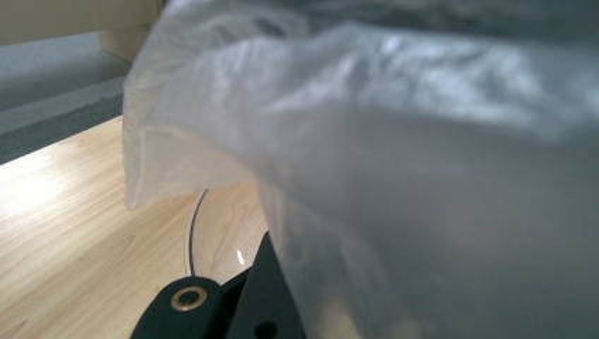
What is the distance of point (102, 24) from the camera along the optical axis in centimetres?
147.2

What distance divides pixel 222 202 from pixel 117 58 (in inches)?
80.63

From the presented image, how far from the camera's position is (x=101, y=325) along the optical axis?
0.789ft

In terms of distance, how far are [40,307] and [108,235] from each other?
0.07m

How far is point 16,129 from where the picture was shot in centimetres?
129.4

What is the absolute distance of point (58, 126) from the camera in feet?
4.45

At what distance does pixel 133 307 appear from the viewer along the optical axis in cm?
25.5

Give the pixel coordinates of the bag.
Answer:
(394, 141)

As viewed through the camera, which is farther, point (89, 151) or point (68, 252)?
point (89, 151)

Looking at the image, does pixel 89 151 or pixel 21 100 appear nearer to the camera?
pixel 89 151

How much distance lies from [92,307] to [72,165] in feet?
0.62

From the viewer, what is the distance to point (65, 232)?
29.5 cm

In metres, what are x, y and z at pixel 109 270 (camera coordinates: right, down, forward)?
(-0.172, 0.091, 0.275)

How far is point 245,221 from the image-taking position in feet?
1.14

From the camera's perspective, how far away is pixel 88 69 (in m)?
1.76

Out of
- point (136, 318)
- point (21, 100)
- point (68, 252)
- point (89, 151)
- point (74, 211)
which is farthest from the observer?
point (21, 100)

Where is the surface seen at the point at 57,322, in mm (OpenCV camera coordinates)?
(-188, 119, 237)
